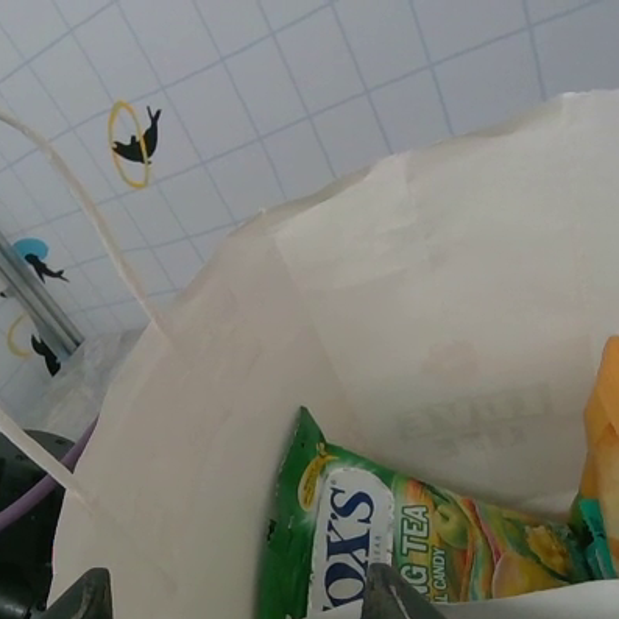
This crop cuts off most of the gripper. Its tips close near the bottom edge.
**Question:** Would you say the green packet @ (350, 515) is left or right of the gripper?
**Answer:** right

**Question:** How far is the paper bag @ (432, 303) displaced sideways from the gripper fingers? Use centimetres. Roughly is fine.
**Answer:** 8 cm to the right to line up with the paper bag @ (432, 303).

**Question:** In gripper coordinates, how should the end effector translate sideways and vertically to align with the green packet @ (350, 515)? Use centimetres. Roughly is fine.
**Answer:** The sideways and vertical offset from the gripper's axis to the green packet @ (350, 515) is 5 cm to the right and 10 cm down.

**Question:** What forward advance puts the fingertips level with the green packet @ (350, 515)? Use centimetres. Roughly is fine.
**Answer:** 14 cm ahead.

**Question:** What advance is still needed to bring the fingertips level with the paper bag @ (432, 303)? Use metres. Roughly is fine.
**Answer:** Roughly 0.18 m.

